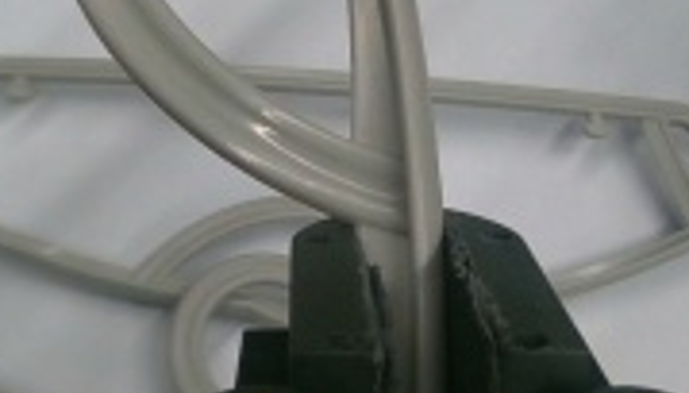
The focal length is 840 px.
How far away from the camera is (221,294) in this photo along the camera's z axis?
0.294 m

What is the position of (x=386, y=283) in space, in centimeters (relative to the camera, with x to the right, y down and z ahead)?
(0.5, 1.0, 9.8)

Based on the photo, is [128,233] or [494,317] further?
[128,233]

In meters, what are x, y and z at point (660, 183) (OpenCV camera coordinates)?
(0.133, -0.005, 0.354)

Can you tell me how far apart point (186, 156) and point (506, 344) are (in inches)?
10.63

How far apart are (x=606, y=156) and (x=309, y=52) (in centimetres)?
13.4

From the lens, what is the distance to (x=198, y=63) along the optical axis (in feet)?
0.319

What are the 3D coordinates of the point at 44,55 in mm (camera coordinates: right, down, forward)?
(-126, -59, 351)

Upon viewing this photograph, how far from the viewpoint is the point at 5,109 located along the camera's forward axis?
0.336 metres

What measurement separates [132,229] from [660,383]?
0.207 metres

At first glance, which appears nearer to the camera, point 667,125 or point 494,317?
point 494,317

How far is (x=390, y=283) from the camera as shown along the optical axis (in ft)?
0.320

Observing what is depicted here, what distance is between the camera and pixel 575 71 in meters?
0.377

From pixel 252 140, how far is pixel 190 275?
0.221 meters

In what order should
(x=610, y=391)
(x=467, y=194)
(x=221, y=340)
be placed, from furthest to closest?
(x=467, y=194) → (x=221, y=340) → (x=610, y=391)

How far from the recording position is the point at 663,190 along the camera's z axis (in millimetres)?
353

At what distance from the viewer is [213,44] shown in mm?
363

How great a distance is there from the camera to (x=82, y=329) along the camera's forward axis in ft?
0.971

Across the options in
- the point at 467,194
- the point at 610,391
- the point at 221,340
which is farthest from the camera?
the point at 467,194

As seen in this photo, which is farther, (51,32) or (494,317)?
(51,32)

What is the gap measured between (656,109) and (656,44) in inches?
2.19

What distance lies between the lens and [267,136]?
0.098m
